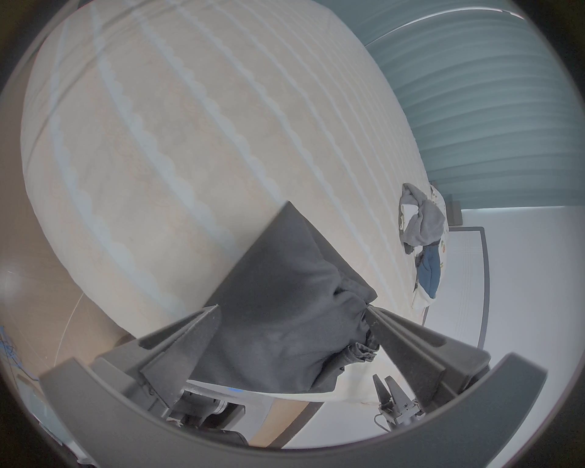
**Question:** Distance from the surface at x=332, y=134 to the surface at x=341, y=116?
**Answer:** Straight line: 7.0 cm.

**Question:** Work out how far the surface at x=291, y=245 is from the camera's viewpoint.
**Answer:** That's 17.4 cm.

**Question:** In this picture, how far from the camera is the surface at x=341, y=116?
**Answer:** Close to 26.1 cm.

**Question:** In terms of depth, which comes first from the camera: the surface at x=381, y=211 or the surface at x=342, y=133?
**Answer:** Looks like the surface at x=342, y=133.

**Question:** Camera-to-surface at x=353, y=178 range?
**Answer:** Approximately 27.0 cm.

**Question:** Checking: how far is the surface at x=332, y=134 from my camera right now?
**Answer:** Roughly 24.1 cm.

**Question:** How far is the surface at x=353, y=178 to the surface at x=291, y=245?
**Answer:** My estimate is 18.7 cm.

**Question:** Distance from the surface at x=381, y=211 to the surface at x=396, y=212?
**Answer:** I'd say 11.6 cm.

